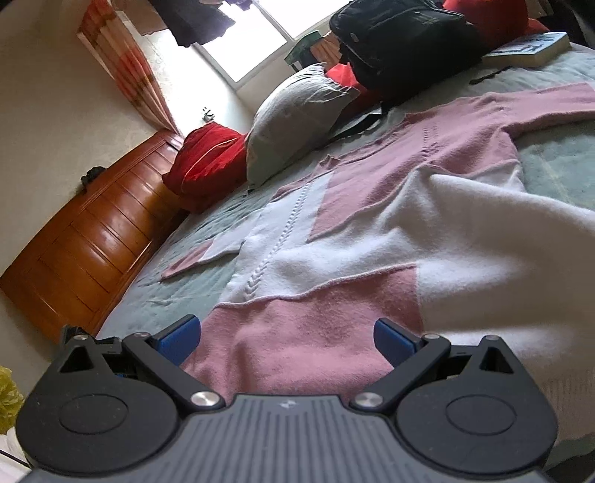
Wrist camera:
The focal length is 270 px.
* **pixel of the black backpack:** x=402, y=41
* **which farther point x=436, y=55 vs the red cushion @ x=208, y=160:** the red cushion @ x=208, y=160
* **wooden headboard pixel:** x=82, y=238
* **3D dist point x=224, y=193 to point x=217, y=74:** 210.8 cm
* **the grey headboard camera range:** not visible
